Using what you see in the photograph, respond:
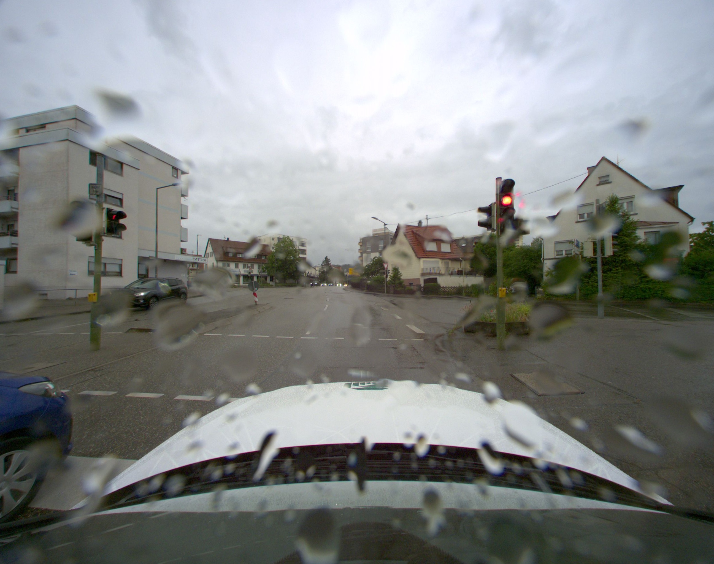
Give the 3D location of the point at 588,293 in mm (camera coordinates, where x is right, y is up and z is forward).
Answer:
(16303, -906, 19196)

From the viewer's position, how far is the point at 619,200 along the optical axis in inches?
750

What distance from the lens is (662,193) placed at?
1942cm

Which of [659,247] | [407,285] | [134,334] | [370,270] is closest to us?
[134,334]

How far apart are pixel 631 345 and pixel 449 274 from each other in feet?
98.3

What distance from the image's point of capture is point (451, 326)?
320 inches

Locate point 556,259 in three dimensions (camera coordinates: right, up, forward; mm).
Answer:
(16745, 1825, 22976)

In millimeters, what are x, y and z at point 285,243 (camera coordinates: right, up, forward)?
(-21423, 10097, 74998)

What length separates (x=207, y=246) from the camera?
241 feet

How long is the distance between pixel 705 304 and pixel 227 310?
86.4 ft

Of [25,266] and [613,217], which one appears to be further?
[25,266]

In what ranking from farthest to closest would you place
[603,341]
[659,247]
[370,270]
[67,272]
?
[370,270] → [67,272] → [659,247] → [603,341]

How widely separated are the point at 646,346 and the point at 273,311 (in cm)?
1423

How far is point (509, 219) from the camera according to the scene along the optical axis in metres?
5.32

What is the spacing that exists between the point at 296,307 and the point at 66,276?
62.6ft

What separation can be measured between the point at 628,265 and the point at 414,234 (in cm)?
2111

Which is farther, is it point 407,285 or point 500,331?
point 407,285

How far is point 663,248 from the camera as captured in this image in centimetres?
1670

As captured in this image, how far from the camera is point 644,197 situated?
767 inches

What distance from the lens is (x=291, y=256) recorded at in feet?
237

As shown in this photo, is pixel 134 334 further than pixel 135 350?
Yes

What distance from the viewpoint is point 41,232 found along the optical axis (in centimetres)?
2057

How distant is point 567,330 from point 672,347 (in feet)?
6.72
